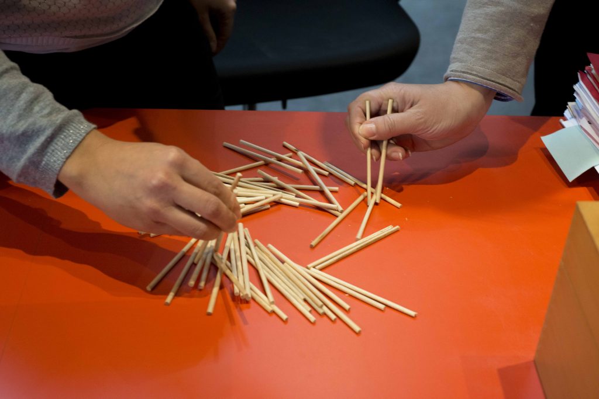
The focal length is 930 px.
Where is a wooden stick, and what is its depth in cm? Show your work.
Position in the image: (368, 294)
Edges: (312, 271), (415, 315)
Apparent span = √((415 − 312)² + (315 − 271)²) = 112 px
Actual span ≈ 12.0 cm
Distance = focal length × actual span ÷ apparent span = 930 × 12.0 ÷ 112 = 99.6 cm
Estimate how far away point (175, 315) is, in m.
0.98
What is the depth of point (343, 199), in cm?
114.7
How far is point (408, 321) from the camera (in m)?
0.98
